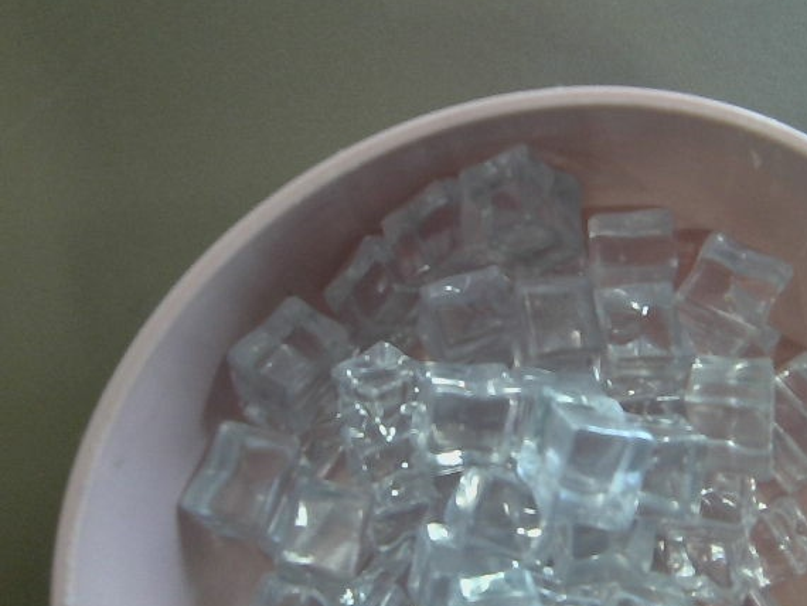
Could you tell me the width of the ice seen at (237, 486)?
Probably around 21 millimeters.
The ice seen at (237, 486) — depth?
The ice seen at (237, 486) sits about 166 millimeters away.
